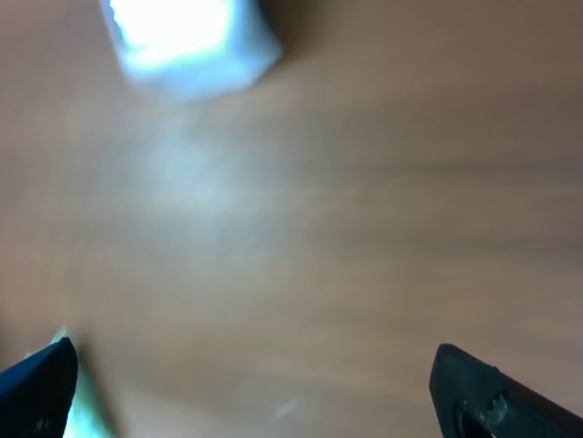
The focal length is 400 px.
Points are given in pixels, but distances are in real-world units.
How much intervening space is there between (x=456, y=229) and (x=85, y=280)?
0.348 meters

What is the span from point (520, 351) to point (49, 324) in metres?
0.446

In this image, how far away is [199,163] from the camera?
32.9cm

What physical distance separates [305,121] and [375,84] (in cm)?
5.4

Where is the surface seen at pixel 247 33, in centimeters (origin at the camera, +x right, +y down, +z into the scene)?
(-2.9, -12.1, 25.5)

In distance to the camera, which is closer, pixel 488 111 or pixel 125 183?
pixel 488 111

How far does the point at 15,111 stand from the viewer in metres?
0.417

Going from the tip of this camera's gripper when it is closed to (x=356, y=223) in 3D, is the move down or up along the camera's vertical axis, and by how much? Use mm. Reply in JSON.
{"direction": "up", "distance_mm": 32}

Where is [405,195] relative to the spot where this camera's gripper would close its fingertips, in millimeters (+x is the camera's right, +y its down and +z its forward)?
(84, -50, 177)

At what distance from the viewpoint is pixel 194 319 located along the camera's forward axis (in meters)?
0.342

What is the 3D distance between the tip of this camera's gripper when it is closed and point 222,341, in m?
0.253

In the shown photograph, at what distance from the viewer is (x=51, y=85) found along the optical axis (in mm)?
391

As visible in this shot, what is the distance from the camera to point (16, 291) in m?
0.437

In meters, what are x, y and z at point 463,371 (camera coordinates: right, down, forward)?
(0.035, 0.032, 0.085)

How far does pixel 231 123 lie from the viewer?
315 mm

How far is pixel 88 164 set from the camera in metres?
0.378

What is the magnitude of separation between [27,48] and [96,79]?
0.116 meters

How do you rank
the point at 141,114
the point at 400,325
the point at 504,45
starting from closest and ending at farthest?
the point at 504,45 → the point at 400,325 → the point at 141,114

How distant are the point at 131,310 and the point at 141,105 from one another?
0.640ft

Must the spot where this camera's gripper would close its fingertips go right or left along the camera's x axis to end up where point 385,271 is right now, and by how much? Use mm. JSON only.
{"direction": "right", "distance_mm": 74}

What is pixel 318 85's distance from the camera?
0.287 meters

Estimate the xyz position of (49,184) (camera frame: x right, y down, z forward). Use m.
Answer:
(-0.263, -0.038, 0.402)

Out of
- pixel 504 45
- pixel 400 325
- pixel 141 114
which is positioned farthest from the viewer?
pixel 141 114

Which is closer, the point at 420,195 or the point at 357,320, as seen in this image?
the point at 420,195

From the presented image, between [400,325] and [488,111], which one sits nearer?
[488,111]

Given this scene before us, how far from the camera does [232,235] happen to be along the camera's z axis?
0.322m

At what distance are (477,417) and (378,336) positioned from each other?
0.687 ft
